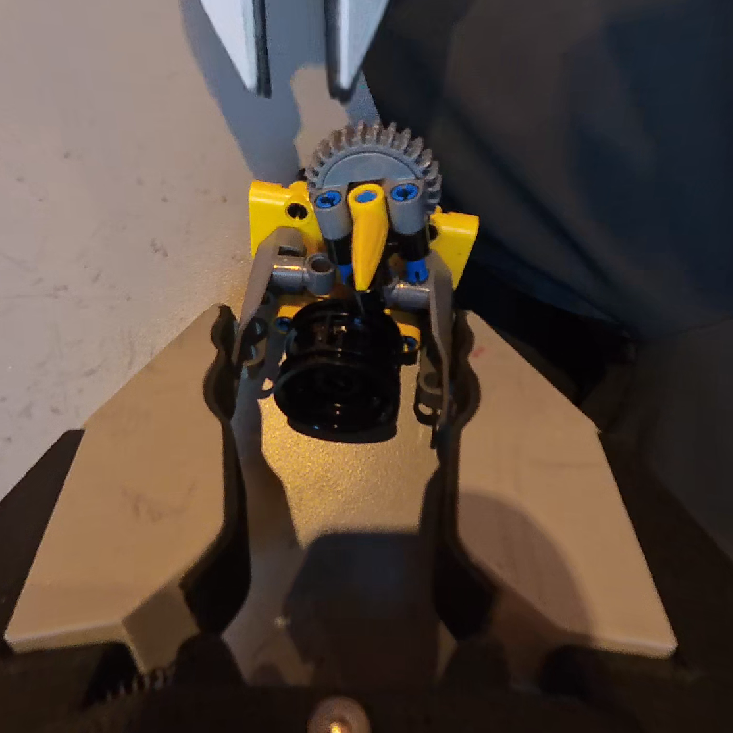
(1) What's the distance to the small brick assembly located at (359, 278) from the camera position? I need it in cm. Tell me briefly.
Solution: Roughly 11.1cm from the viewpoint.
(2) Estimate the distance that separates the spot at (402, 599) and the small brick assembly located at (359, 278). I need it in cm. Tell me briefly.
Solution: About 8.5cm, straight-line.
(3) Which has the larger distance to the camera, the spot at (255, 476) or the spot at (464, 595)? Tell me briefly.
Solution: The more distant is the spot at (255, 476).
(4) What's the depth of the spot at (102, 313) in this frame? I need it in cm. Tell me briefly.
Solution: It's roughly 15.0cm from the lens.
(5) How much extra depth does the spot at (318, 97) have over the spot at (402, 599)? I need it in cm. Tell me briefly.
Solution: Roughly 3.3cm.
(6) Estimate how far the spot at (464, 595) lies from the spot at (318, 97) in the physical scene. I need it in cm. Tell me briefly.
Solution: Looks like 15.7cm.
